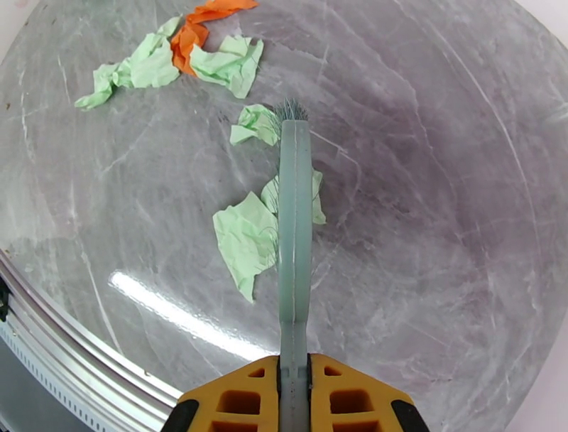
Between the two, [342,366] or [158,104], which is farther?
[158,104]

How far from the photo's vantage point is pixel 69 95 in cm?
27.7

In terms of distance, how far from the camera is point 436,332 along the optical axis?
257 mm

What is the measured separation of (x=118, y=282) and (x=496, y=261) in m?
0.399

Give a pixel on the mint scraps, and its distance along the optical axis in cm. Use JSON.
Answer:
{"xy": [244, 238], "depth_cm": 25.0}

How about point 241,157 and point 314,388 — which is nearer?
point 314,388

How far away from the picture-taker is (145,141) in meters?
0.271

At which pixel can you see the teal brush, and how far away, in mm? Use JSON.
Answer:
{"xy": [295, 214], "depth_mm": 81}

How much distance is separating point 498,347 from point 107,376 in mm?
463

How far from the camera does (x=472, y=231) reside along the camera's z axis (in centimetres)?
26.0

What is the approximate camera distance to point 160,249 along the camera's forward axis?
0.874 ft

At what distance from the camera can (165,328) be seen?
26.3 centimetres

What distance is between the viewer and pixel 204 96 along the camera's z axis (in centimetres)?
27.2

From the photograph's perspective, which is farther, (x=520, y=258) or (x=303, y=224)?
(x=520, y=258)

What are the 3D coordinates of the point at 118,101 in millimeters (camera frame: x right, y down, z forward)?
(-194, -128, 274)

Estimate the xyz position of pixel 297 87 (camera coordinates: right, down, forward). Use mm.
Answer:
(6, -124, 270)

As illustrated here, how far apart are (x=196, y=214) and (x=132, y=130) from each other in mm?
120

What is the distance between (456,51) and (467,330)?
0.315 metres

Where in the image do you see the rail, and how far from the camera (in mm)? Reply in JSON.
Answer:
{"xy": [64, 334], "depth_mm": 267}

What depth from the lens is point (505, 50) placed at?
0.268 metres
